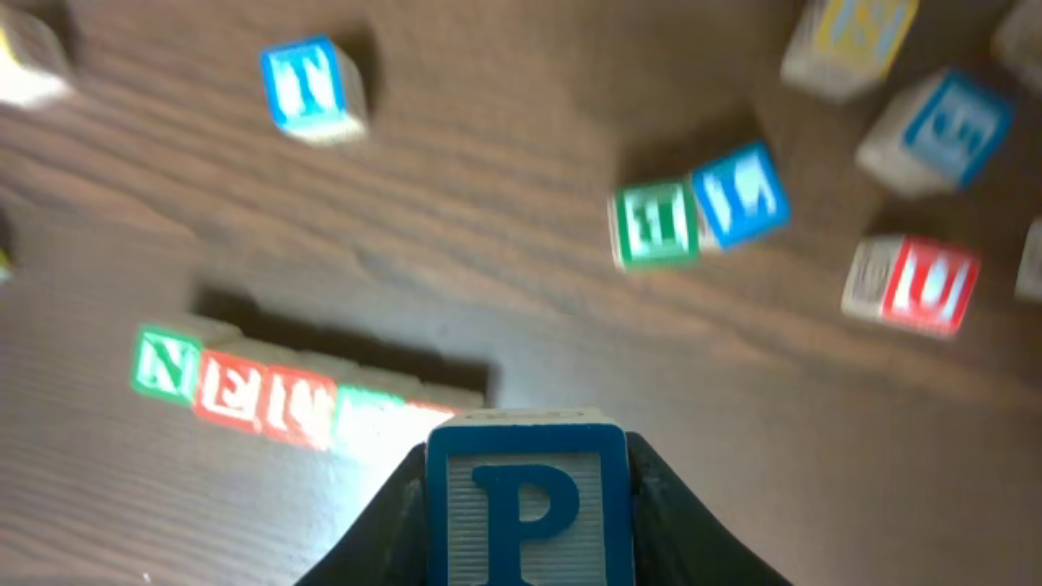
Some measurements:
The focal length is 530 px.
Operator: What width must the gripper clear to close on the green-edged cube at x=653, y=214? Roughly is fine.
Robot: Around 3 cm across.
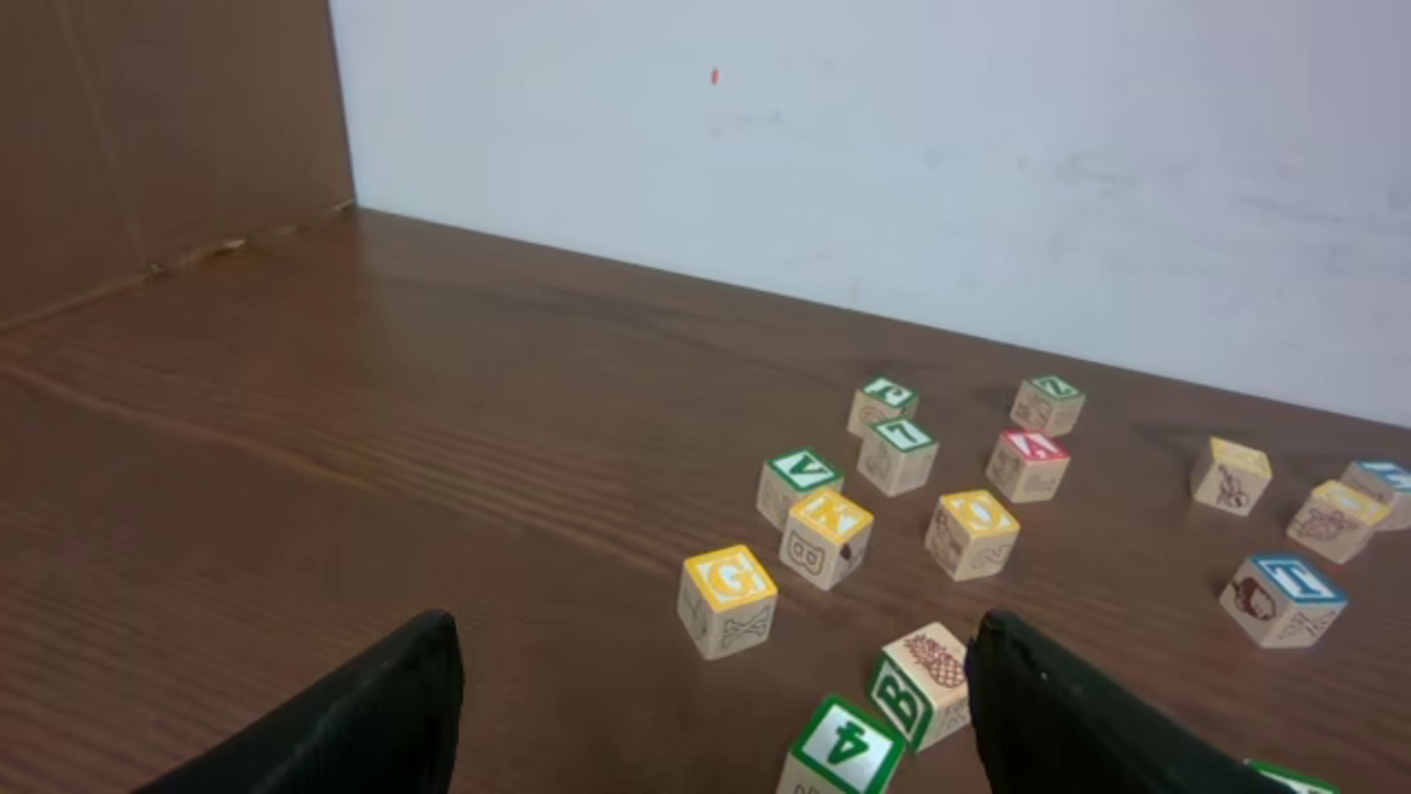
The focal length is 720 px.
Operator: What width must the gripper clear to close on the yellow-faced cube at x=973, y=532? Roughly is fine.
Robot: Around 4 cm across.
